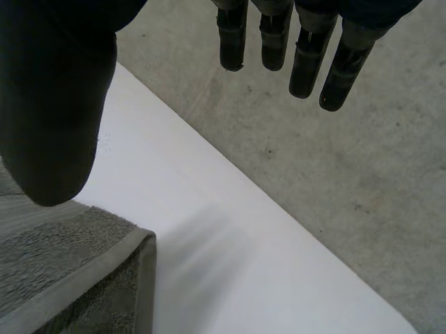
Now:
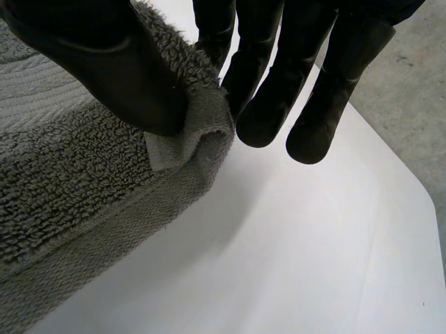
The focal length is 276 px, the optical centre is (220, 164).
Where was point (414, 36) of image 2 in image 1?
[364, 189]
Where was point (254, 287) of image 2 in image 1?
out of view
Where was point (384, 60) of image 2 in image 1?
[344, 208]
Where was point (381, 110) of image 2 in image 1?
[351, 250]
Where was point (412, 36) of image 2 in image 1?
[362, 189]
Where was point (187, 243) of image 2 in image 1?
out of view
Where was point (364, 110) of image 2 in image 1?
[336, 250]
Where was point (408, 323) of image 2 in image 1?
out of view
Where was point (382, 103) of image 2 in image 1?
[351, 244]
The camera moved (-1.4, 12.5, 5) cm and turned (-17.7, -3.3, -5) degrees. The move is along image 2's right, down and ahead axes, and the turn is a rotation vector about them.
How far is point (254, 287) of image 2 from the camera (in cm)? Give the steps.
In image 1: out of view, so can't triangulate
Depth by eye ≈ 16.6 cm
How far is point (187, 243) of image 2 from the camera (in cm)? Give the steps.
In image 1: out of view, so can't triangulate
Depth by eye ≈ 15.4 cm
